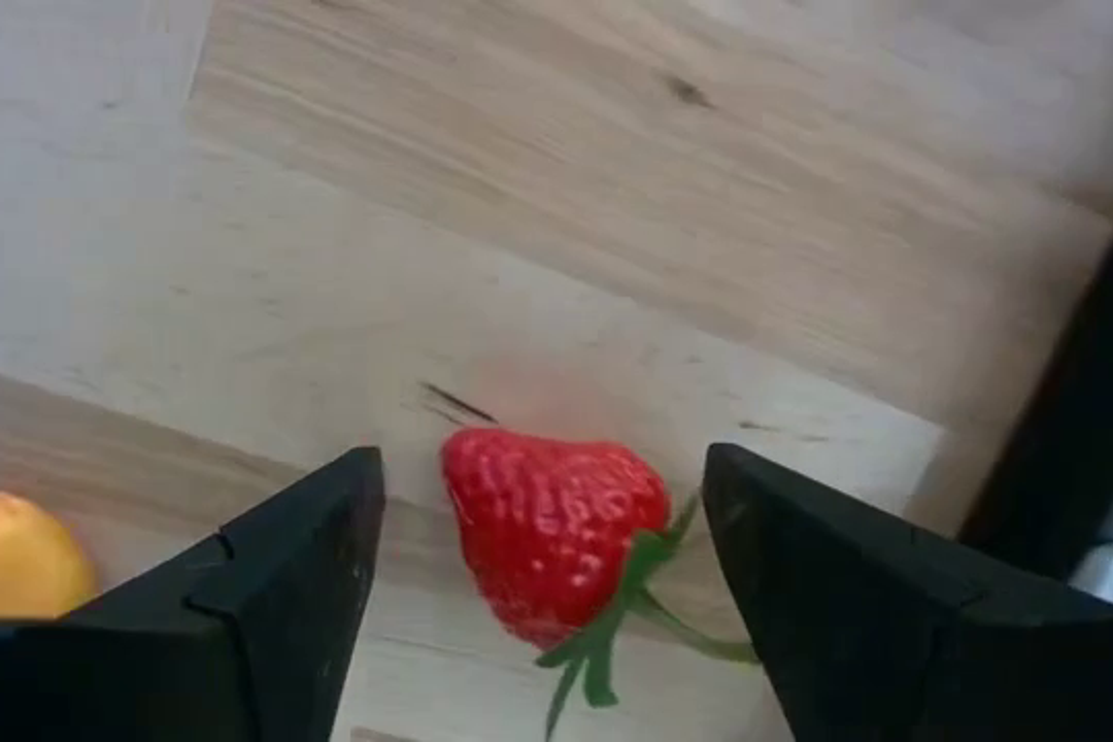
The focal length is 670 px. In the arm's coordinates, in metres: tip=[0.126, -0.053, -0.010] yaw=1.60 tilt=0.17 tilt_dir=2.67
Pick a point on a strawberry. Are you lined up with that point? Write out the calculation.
Strawberry: at (561, 503)
Spot straight below the gripper: (559, 481)
Error right in the image ≈ -0.002 m
Error up in the image ≈ 0.001 m
Image right, in the arm's axes = (cos(yaw), sin(yaw)) = (cos(1.60), sin(1.60)) = (-0.029, 1.000)
Image up, in the arm's axes = (-sin(yaw), cos(yaw)) = (-1.000, -0.029)
Move = error right × image right + error up × image up = -0.002 × (-0.029, 1.000) + 0.001 × (-1.000, -0.029) = (-0.001, -0.002) m
New position = tip + move = (0.126, -0.053) + (-0.001, -0.002) = (0.125, -0.055) m
Distance to move = √((-0.001)² + (-0.002)²) = 0.002 m
Lined up (within 0.02 m)? 0.002 < 0.02, so yes
